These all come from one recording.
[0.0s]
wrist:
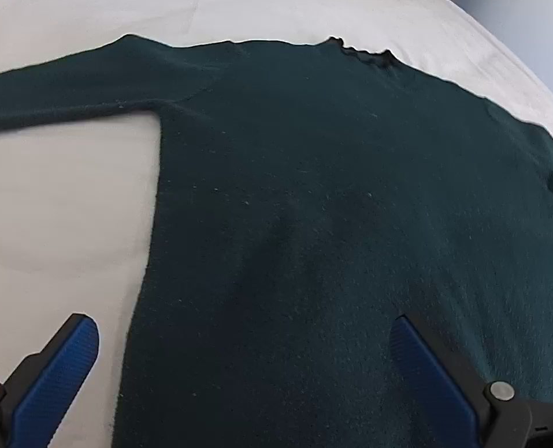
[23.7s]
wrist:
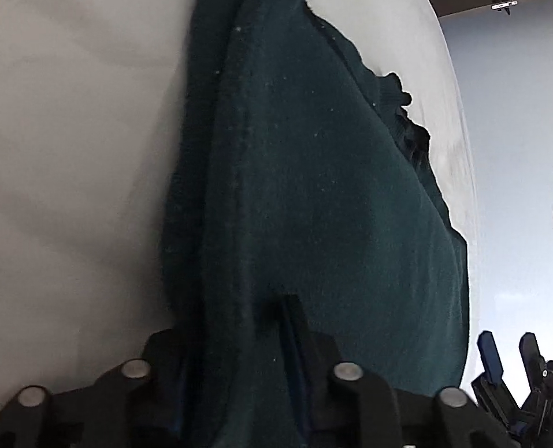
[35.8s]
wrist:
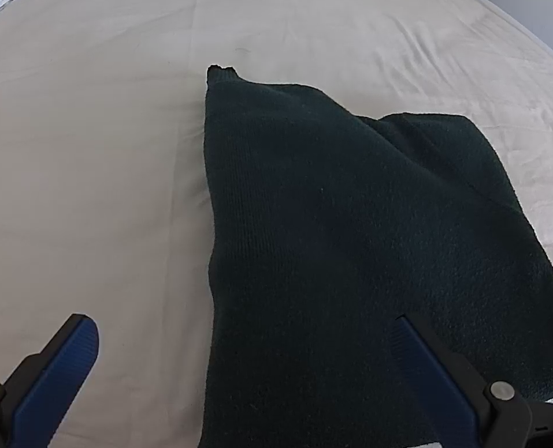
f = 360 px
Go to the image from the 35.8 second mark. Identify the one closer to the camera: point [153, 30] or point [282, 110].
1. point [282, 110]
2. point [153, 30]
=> 1.
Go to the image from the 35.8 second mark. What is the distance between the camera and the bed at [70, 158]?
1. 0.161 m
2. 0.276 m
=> 2.
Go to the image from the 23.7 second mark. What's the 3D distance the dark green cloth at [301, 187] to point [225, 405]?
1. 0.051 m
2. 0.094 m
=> 2.
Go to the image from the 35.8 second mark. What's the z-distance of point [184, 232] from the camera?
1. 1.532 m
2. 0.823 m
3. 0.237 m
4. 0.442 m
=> 3.
